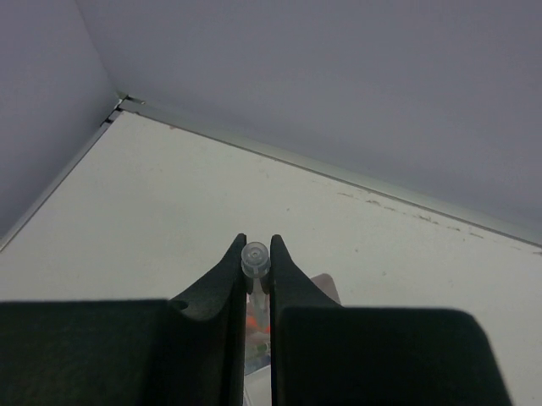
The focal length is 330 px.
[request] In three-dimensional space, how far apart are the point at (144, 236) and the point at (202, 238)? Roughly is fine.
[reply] 8 cm
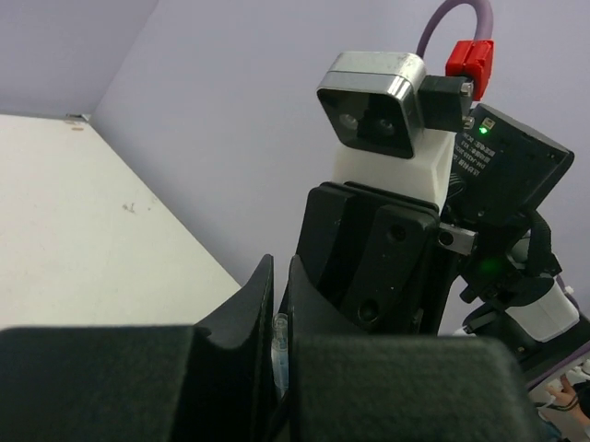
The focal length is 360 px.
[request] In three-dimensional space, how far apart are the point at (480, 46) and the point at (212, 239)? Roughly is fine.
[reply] 72 cm
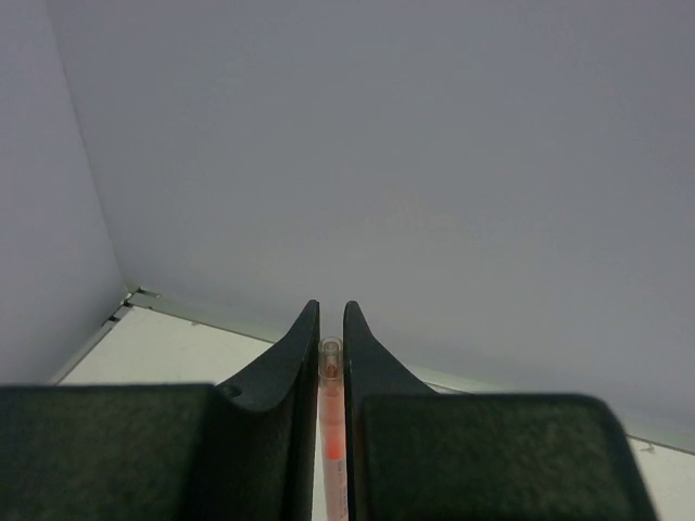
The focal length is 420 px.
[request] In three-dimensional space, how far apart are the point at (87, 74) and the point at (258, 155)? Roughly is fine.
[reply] 19 cm
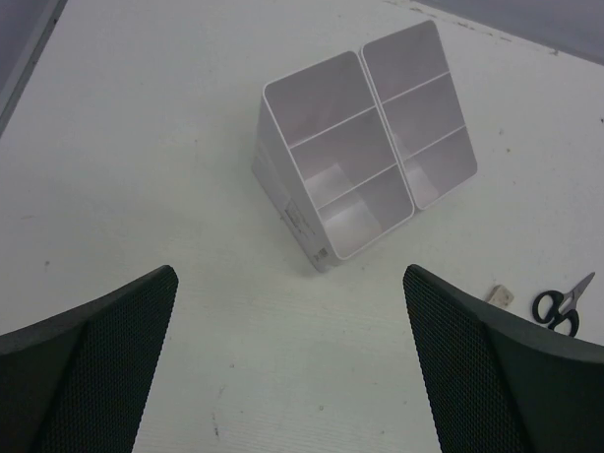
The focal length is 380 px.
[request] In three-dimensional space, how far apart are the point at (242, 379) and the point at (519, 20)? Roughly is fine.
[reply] 64 cm
